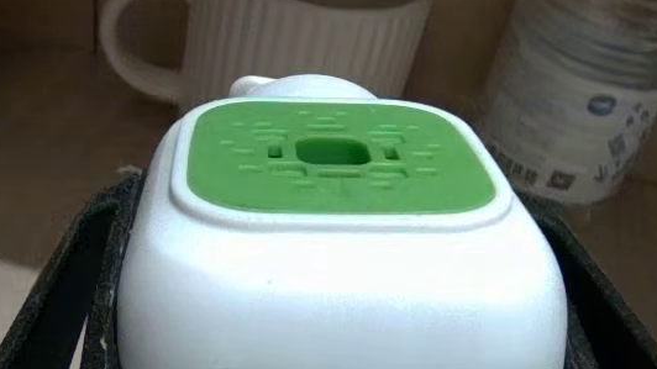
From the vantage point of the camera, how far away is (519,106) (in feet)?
1.136

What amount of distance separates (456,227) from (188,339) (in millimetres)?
28

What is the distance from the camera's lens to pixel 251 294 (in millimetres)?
73

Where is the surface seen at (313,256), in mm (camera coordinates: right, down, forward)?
(-2, 7, 75)

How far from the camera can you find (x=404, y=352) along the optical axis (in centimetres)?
7.3

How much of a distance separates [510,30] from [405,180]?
278 mm

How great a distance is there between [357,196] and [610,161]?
28.8cm

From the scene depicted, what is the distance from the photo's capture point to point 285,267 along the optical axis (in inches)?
2.91

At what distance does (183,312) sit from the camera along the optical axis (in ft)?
0.238

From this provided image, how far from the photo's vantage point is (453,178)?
87 millimetres

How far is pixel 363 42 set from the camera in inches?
12.12

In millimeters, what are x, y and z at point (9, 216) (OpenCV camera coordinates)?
(-126, 13, 308)

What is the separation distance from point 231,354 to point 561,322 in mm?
32

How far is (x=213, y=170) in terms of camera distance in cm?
8.2

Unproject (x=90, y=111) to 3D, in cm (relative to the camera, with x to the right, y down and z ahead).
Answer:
(-11.1, -3.4, 36.8)

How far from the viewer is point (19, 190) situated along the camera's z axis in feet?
1.048
